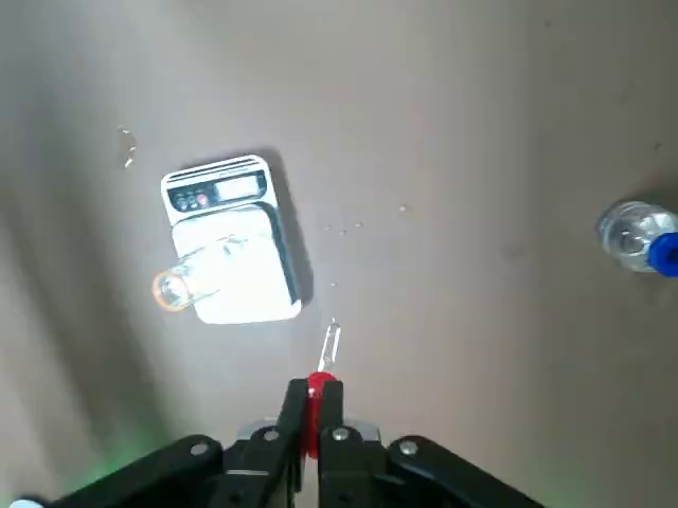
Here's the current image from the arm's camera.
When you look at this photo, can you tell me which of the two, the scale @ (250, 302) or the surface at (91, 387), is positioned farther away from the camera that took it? the surface at (91, 387)
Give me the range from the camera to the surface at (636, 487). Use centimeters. 49.7 centimeters
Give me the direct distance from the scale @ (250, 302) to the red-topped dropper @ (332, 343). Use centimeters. 12.0 centimeters
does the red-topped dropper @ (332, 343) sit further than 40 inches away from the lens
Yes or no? no
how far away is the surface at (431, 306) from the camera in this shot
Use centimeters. 49.3 centimeters
